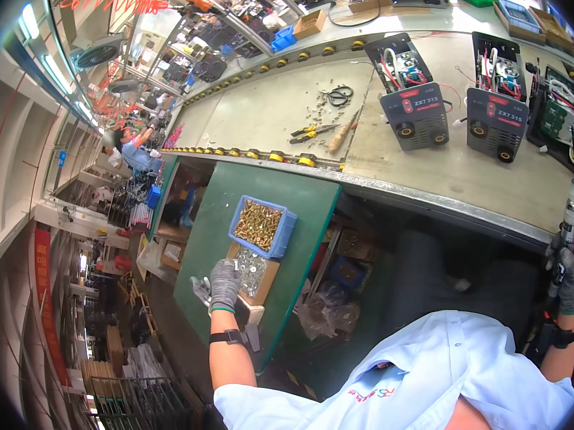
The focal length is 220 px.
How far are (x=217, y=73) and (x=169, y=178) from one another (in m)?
0.893

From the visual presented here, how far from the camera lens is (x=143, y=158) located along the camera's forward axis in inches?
79.79

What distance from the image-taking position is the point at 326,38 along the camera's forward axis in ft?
2.547

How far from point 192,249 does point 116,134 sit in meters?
1.876

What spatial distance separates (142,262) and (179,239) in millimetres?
770

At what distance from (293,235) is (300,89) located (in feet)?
2.170

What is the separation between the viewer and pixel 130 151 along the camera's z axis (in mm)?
1705

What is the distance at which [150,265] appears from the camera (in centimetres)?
188.7

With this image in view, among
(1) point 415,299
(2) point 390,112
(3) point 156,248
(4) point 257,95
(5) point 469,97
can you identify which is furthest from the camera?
(3) point 156,248

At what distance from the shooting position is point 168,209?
5.869 feet

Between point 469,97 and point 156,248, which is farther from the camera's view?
point 156,248

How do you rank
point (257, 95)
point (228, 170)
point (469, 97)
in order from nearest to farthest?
point (469, 97)
point (228, 170)
point (257, 95)

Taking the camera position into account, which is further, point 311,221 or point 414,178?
point 311,221

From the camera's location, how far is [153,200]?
1416mm

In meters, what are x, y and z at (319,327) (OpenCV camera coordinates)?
(0.156, 0.550, 0.963)

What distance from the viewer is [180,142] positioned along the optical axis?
1.706m

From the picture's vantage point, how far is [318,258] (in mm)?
1282

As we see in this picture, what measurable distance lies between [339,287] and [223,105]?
4.455 feet

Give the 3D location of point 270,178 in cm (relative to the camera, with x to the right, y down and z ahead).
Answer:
(-5.2, -11.8, 69.9)

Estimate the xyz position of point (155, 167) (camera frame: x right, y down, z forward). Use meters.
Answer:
(-1.133, -0.402, 1.617)

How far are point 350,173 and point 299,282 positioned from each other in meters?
0.291

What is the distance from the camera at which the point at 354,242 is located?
1115 millimetres

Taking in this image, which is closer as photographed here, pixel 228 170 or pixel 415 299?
pixel 415 299
